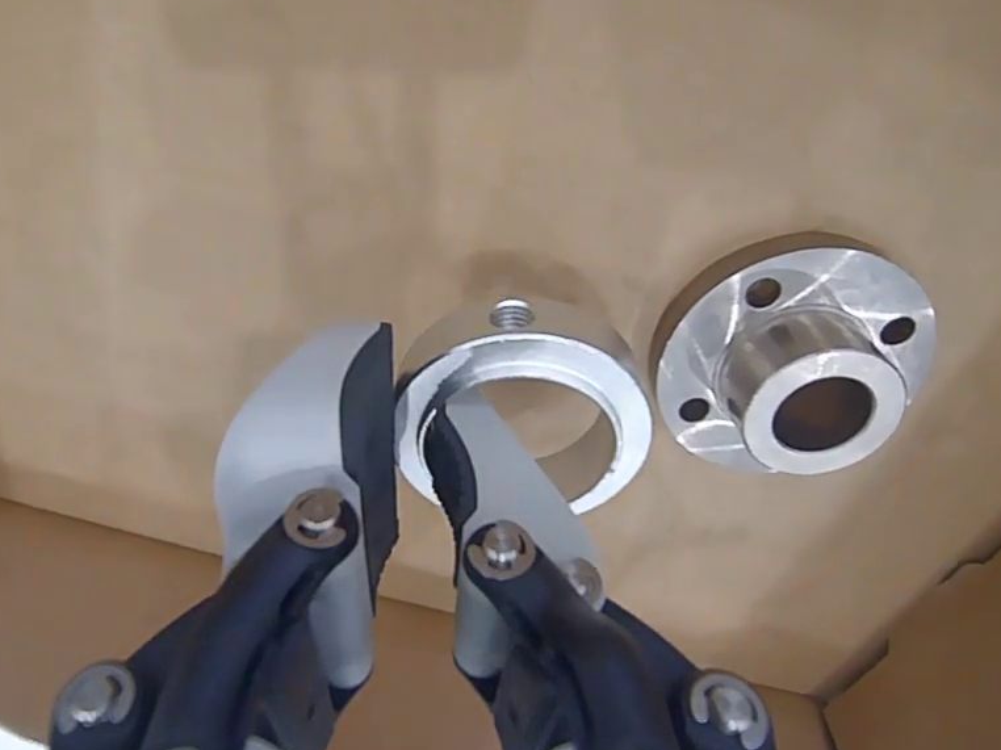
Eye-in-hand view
the flanged hub - width = 5.7 cm
distance from camera to the flanged hub = 11.8 cm
